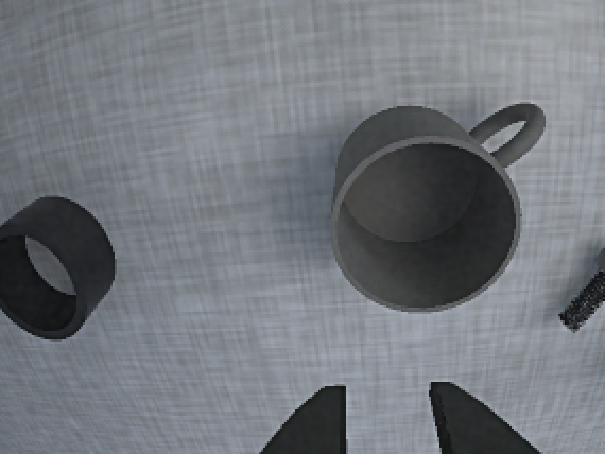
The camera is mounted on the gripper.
depth at the bolt @ column 601, row 285: 11 inches
the mug @ column 427, row 206 distance to camera: 11 inches
depth reading for the point at column 41, row 149: 11 inches
camera range to the point at column 151, row 404: 15 inches
deeper object, the point at column 3, row 249 vs the point at column 1, row 429: the point at column 1, row 429
the point at column 281, row 134 range from camera: 11 inches
the point at column 1, row 442 vs the point at column 71, row 213 farther: the point at column 1, row 442
